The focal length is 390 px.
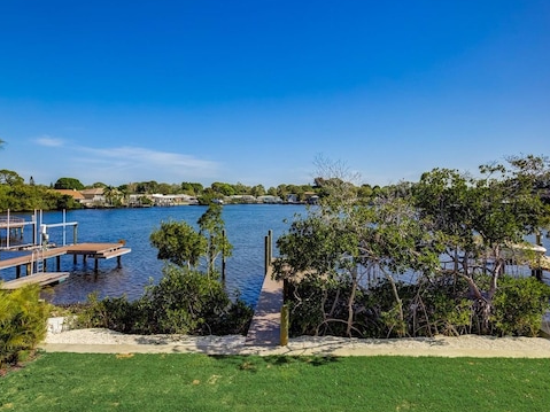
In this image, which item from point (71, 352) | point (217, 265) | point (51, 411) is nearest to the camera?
point (51, 411)

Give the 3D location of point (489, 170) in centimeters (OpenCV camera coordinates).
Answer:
(529, -87, 929)

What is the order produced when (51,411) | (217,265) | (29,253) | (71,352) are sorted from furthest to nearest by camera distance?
(29,253) → (217,265) → (71,352) → (51,411)

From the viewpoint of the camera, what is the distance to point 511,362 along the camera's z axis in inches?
283

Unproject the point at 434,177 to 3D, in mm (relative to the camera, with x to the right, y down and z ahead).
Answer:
(3922, -695, 9323)

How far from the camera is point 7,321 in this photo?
7.23 m

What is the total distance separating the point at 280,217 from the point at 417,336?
61.9 metres

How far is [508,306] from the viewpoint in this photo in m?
9.01

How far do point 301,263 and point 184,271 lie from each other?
359 centimetres

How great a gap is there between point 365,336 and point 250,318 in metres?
2.99

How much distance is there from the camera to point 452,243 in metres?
8.74

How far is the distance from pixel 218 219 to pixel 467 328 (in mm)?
9605

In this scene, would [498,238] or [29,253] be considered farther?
[29,253]

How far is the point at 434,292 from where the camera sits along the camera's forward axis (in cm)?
930

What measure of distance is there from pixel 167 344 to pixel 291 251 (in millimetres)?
3384

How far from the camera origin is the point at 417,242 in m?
8.80

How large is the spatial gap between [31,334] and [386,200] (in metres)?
8.06

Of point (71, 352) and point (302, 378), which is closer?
point (302, 378)

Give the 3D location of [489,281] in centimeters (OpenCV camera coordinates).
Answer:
(559, 198, 983)

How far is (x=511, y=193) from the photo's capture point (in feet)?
29.7

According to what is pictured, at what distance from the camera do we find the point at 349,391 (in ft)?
20.2

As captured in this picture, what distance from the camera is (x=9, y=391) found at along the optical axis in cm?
642

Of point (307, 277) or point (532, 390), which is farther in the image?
point (307, 277)
